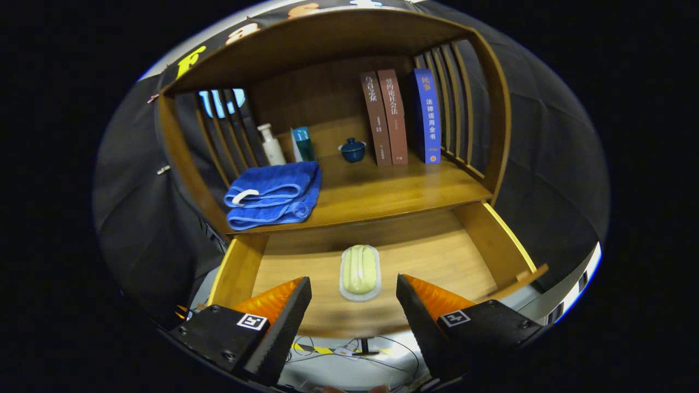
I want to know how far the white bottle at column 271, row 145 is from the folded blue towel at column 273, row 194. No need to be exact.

20cm

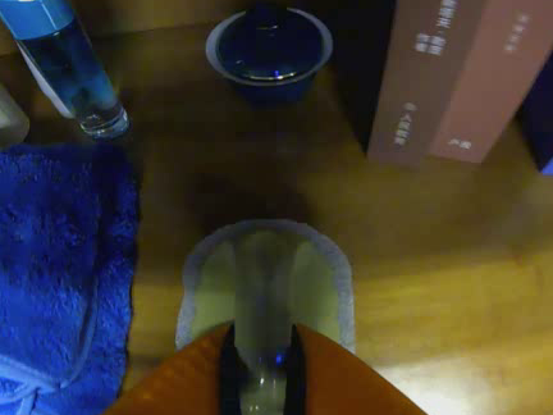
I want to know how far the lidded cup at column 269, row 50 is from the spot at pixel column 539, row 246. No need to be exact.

21cm

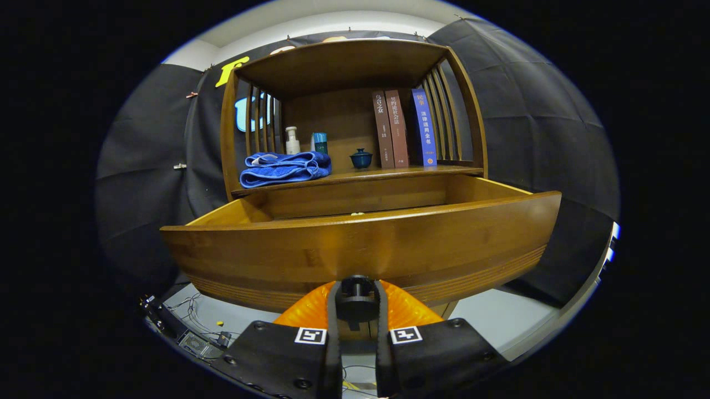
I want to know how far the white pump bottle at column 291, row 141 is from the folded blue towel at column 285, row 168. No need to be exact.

23cm

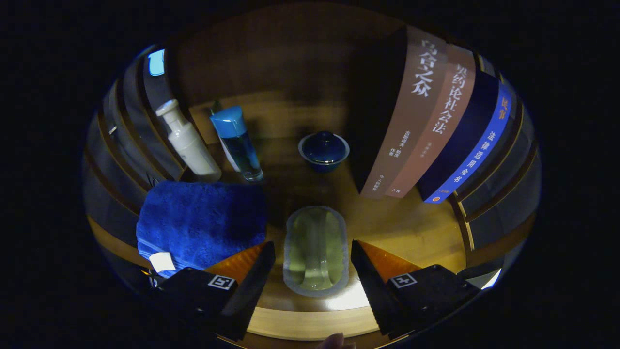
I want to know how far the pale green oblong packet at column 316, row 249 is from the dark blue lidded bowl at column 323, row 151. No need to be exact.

15cm

